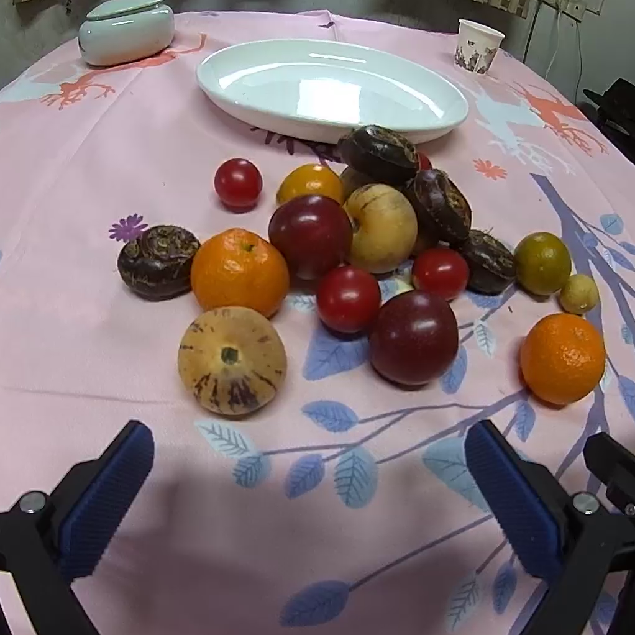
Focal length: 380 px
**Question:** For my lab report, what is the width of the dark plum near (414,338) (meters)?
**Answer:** 0.04 meters

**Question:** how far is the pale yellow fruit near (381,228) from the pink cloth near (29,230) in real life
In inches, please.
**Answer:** 9 inches

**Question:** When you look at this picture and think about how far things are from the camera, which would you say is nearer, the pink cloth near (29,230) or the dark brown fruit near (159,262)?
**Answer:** the dark brown fruit

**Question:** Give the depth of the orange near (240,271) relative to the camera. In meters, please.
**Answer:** 0.16 meters

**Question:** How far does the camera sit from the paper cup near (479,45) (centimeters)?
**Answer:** 41 centimeters

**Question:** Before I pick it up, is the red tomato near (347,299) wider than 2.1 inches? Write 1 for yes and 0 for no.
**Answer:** 0

